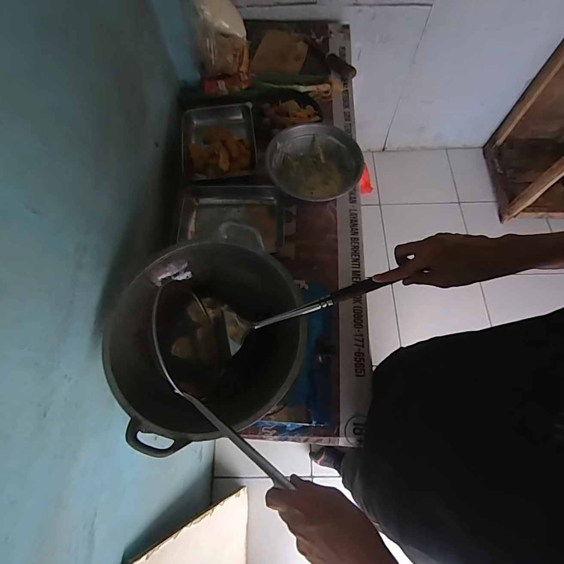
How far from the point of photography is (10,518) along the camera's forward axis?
15.39 inches

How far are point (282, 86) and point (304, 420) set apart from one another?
946mm

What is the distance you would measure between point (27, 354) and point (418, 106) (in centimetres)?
173.9

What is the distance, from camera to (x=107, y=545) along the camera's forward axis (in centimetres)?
57.6

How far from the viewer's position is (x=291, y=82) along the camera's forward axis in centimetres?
100.6

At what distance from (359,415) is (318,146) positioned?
0.68 m

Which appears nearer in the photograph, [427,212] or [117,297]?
[117,297]

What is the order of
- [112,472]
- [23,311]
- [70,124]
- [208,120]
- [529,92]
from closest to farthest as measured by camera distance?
[23,311] → [70,124] → [112,472] → [208,120] → [529,92]

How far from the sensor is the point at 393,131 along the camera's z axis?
1.65 meters

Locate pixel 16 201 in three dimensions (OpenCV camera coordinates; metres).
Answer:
(-0.333, -0.101, 0.409)

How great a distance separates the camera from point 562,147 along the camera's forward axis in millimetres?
1643

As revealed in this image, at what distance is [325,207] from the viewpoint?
85.2 cm

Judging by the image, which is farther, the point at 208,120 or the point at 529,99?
the point at 529,99

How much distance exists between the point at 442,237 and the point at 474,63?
1402 millimetres

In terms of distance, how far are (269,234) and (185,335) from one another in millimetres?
367

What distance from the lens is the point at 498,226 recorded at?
5.105 ft

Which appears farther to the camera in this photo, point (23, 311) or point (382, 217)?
point (382, 217)

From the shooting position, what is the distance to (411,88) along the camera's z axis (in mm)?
1455

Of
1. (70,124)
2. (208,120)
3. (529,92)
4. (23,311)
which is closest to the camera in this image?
(23,311)

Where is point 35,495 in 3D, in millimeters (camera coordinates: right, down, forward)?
(-323, 280, 428)

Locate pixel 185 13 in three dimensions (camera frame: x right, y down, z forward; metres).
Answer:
(-0.272, -0.755, 0.918)

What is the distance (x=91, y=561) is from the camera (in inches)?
20.92

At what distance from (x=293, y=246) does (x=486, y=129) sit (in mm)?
1452
